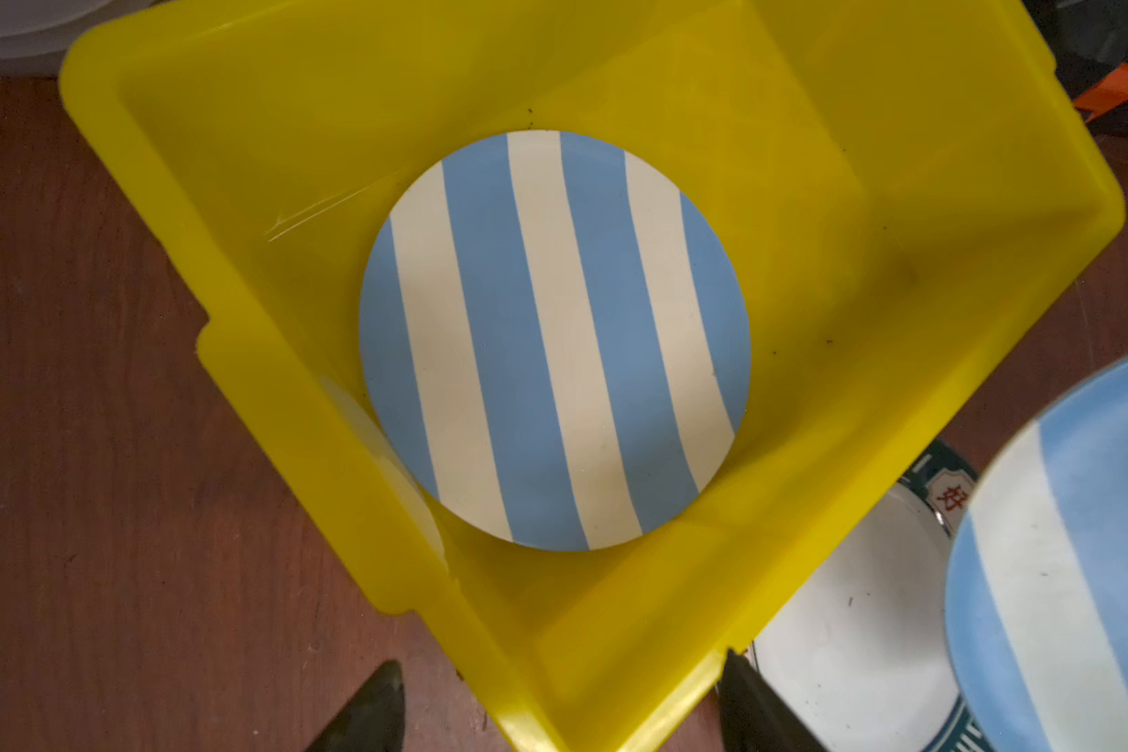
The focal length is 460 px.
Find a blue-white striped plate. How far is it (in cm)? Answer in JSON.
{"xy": [556, 327], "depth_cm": 23.2}
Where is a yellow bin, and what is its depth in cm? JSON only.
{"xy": [866, 131], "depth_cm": 30.4}
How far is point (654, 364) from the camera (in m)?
0.242
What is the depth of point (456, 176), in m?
0.227
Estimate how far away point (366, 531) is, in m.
0.126
